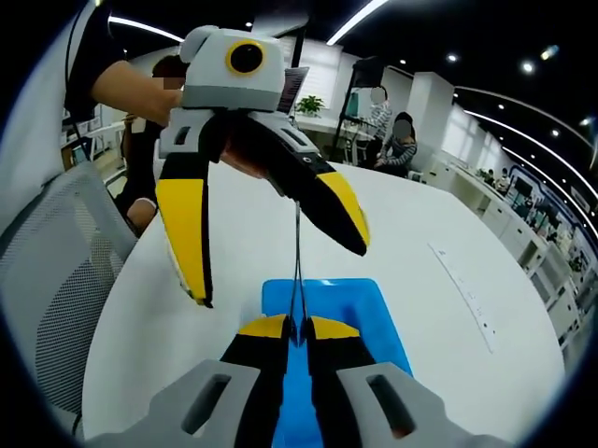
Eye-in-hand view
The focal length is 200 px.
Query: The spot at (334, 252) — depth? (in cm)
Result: 30.7 cm
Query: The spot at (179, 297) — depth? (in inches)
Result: 7.5 in
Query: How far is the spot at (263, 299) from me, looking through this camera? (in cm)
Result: 16.5 cm
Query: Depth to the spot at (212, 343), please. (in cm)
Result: 15.9 cm
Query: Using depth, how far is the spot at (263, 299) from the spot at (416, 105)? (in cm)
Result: 449.6 cm
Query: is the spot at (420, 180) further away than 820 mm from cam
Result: yes
